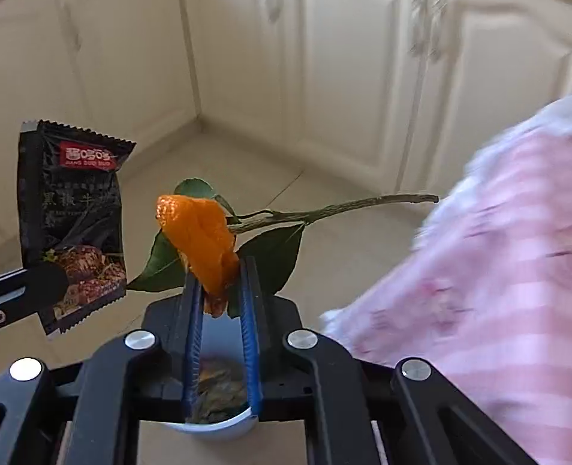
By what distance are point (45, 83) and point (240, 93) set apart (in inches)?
25.51

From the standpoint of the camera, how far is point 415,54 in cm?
76.0

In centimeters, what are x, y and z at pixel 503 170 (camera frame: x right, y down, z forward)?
(14.8, -3.4, 21.6)

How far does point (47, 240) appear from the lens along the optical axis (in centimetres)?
13.4

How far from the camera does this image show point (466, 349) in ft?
0.577

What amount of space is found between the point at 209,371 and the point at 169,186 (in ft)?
2.441

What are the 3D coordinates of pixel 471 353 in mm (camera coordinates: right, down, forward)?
(97, 64, 167)

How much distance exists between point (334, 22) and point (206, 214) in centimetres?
88.8

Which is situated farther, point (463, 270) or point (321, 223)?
point (321, 223)

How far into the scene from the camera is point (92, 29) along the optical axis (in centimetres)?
84.3

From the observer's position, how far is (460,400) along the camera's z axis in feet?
0.222

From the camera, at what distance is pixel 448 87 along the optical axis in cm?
76.4

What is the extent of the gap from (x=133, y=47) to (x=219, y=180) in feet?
1.791

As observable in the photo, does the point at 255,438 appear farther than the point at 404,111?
No

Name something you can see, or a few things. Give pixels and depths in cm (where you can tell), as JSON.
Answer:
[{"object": "leafy twig", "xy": [339, 209]}, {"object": "orange peel", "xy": [201, 240], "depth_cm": 11.3}, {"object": "pink checked cloth", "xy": [518, 299], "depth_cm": 14.6}]

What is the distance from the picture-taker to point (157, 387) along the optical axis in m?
0.071

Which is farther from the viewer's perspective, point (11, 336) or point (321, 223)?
point (321, 223)

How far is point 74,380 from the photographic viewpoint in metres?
0.071
